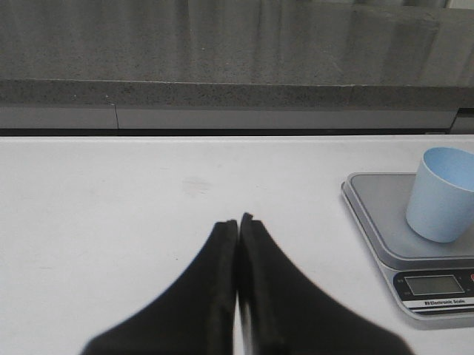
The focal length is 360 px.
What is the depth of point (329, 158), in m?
0.565
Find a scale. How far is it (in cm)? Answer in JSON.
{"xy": [428, 275], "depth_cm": 37.7}
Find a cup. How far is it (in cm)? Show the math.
Position in the image: (440, 210)
Opposite edges: (439, 147), (439, 242)
Size in the image = 242 − 147 = 95 px
True size ≈ 10.0 cm
Distance from the camera = focal length × true size / size in the image = 360 × 10.0 / 95 = 37.9 cm
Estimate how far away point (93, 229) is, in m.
0.408
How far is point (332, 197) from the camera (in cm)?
49.2
